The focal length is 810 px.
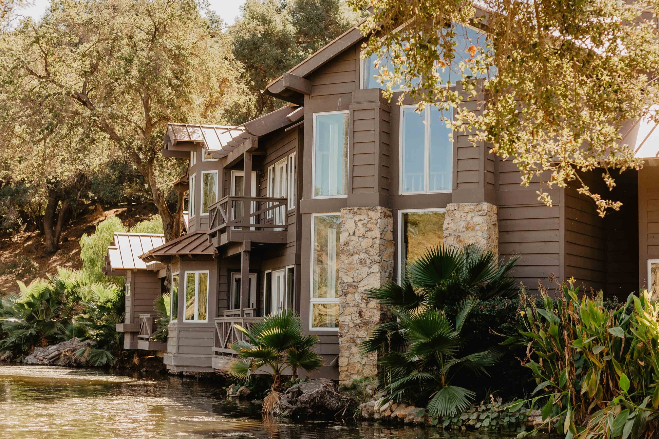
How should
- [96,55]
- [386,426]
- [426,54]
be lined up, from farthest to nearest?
[96,55]
[386,426]
[426,54]

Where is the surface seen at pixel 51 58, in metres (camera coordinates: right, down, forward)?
(-9.41, -5.47, 28.00)

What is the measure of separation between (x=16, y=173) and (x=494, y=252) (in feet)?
66.0

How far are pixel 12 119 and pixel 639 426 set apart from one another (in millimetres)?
23448

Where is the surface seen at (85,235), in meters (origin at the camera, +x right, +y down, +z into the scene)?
(-11.07, 0.74, 37.41)

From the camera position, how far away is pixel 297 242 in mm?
19460

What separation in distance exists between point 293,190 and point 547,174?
6.75 metres

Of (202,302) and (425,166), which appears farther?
(202,302)

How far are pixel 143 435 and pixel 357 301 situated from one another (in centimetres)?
560

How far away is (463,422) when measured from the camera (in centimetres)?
1355

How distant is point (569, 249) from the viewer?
16.0m

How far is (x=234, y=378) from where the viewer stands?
21.3 m

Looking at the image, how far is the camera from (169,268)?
1054 inches

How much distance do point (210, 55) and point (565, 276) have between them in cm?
1766

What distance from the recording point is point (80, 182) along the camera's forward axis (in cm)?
4816

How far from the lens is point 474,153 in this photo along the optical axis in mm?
16087

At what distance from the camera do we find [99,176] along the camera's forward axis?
45.1m

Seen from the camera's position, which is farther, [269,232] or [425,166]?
[269,232]

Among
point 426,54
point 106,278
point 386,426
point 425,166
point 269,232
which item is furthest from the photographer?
point 106,278

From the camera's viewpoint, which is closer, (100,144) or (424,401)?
(424,401)

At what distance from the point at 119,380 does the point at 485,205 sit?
13461 mm

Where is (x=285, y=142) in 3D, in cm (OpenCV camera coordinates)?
(-116, -205, 2159)

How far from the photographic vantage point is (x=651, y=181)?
16.3 meters
